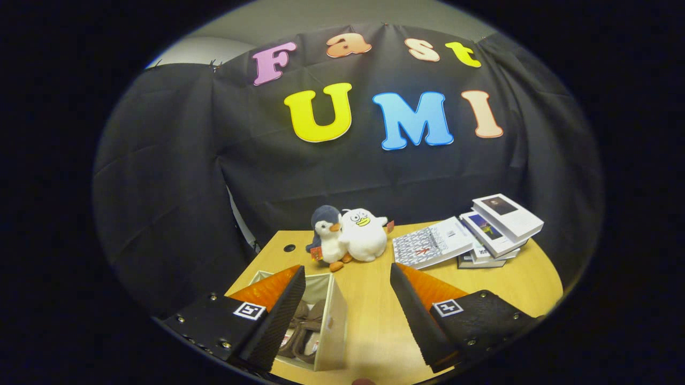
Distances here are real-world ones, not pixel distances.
the spot at x=302, y=74–the spot at x=318, y=284 distance: 948 mm
the spot at x=213, y=124 depth: 702 mm
lens-to-spot at x=318, y=284 distance: 326 mm
further back: the spot at x=242, y=141 or the spot at x=302, y=74: the spot at x=242, y=141
depth to the spot at x=326, y=190: 834 mm
